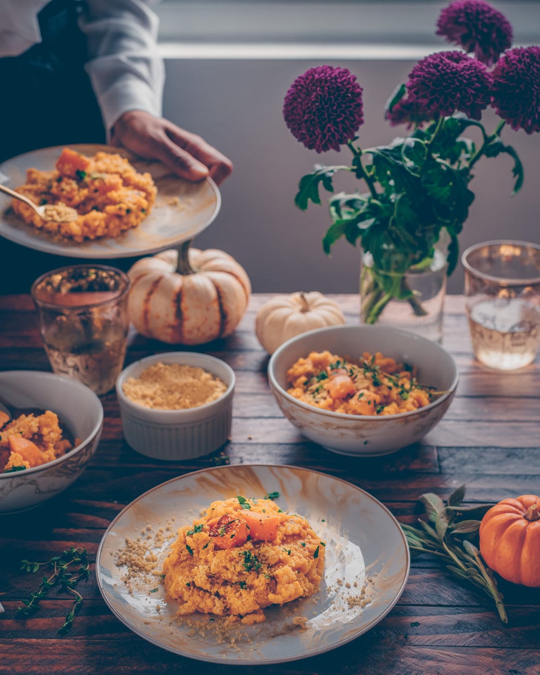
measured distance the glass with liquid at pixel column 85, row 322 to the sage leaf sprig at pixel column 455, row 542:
14 in.
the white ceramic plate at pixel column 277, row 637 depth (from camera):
28 in.
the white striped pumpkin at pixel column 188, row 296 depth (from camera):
40 in.
